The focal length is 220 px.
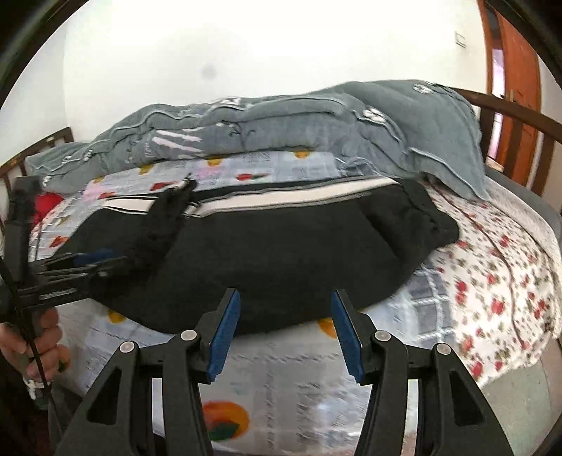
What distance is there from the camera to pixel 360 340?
71mm

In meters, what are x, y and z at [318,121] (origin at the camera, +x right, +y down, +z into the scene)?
(0.085, -0.299, 0.489)

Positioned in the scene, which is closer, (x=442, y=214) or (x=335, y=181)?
(x=442, y=214)

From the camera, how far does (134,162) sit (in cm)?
57.1

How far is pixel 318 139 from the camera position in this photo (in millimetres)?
519

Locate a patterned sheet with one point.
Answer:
(492,281)

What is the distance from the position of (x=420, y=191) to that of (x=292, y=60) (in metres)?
0.716

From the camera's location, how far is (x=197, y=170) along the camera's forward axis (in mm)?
537

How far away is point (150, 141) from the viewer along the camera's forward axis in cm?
52.2

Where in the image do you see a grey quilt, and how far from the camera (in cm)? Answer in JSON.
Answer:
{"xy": [281, 130], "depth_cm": 50.9}

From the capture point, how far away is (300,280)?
0.208m

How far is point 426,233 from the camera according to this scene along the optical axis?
0.203 m

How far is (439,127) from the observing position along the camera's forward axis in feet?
1.239

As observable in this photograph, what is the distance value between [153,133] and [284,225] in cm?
57.0

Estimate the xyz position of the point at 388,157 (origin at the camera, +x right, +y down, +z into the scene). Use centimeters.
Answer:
(26.5, -20.9, 48.3)

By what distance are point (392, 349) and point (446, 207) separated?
0.423 metres

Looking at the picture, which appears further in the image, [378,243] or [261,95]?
[261,95]

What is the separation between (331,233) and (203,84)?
0.835 metres
